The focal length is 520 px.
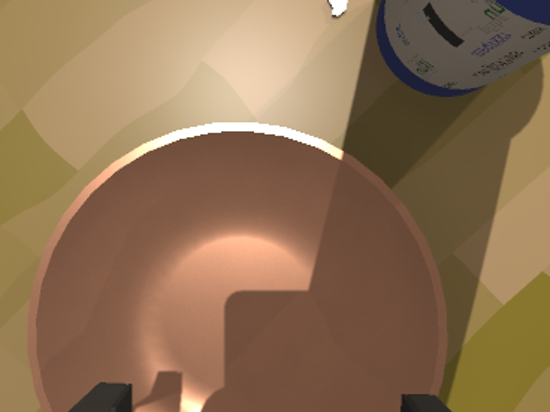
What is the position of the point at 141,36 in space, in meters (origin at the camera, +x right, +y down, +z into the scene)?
(-0.054, -0.069, 0.208)

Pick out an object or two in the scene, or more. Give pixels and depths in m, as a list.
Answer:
- bowl [241, 308]: 0.206 m

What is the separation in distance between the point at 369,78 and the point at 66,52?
0.12m

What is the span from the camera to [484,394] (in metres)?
0.21

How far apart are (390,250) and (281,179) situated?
47mm

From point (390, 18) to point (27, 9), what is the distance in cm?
14.4

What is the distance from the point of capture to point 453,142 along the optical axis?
0.695ft

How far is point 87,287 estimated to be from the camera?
192mm

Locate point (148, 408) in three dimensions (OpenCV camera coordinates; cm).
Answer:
(-4.8, 7.7, 20.0)

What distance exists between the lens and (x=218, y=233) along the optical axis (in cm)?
20.6

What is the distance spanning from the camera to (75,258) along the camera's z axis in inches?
7.31

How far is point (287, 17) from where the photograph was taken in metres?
0.21

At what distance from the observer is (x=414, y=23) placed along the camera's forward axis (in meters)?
0.17

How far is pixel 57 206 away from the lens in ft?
0.68
